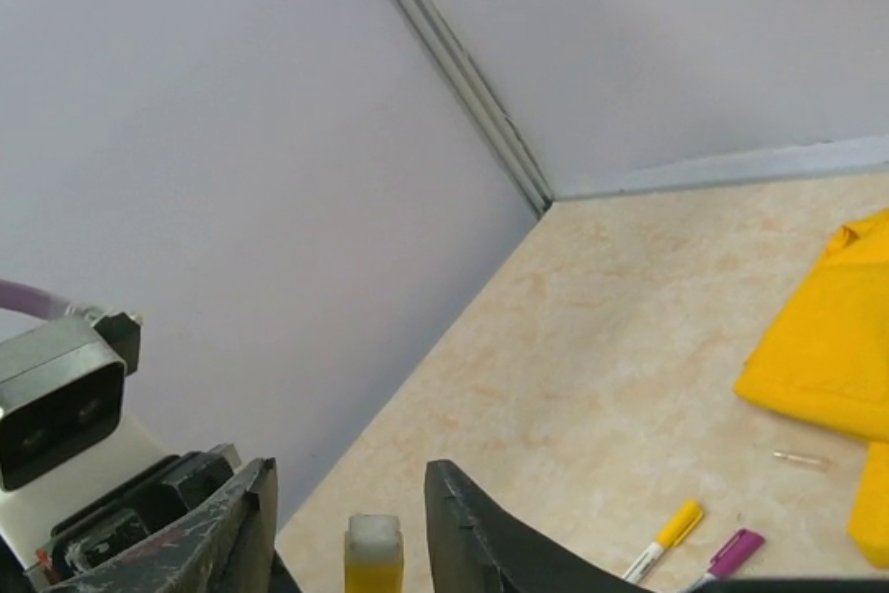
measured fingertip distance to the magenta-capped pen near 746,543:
0.375 metres
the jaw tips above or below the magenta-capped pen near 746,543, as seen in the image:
above
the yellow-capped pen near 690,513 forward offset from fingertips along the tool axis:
0.141 metres
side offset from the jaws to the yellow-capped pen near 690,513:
0.234 metres to the right
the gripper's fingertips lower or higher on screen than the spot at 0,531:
higher
